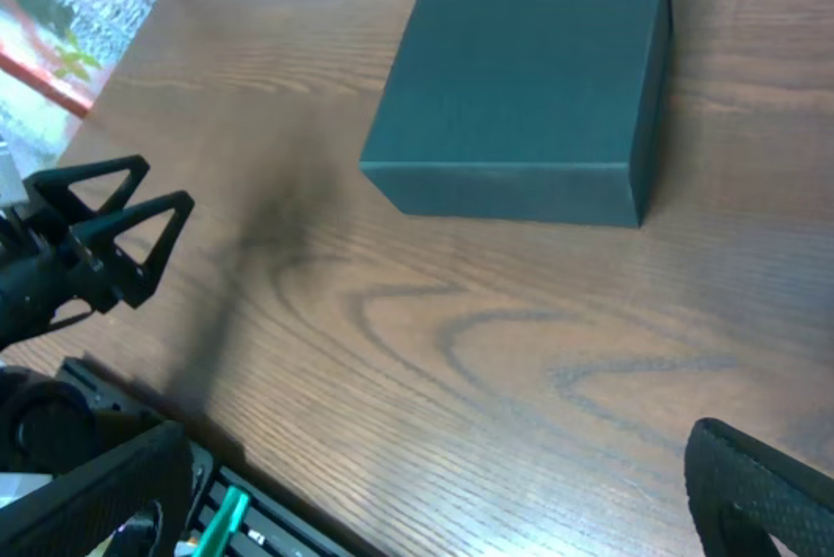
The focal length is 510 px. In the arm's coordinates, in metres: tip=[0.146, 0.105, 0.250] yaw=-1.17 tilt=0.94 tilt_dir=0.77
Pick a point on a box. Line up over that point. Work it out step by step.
Box: at (510, 137)
Going straight down, the gripper lands at: (623, 491)
Error right in the image ≈ -0.031 m
Error up in the image ≈ 0.217 m
Image right, in the arm's axes = (cos(yaw), sin(yaw)) = (cos(-1.17), sin(-1.17)) = (0.390, -0.921)
Image up, in the arm's axes = (-sin(yaw), cos(yaw)) = (0.921, 0.390)
Move = error right × image right + error up × image up = -0.031 × (0.390, -0.921) + 0.217 × (0.921, 0.390) = (0.188, 0.113) m
Goal = tip + move = (0.146, 0.105) + (0.188, 0.113) = (0.334, 0.218) m
Distance to move = √(0.188² + 0.113²) = 0.219 m
Lined up before the move (within 0.02 m)? 0.219 ≥ 0.02, so no
